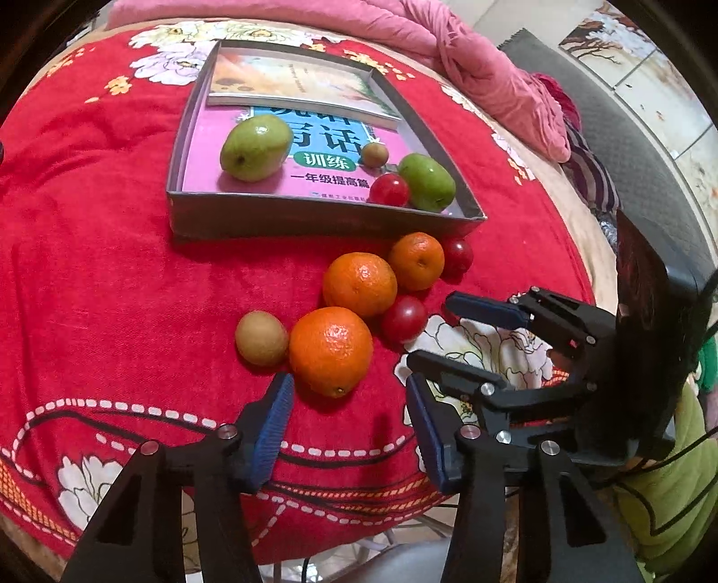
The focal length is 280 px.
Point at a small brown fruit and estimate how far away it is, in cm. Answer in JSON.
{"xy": [260, 337], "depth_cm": 12.0}
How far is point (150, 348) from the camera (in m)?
0.104
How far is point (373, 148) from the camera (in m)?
0.197
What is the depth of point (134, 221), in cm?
11.5
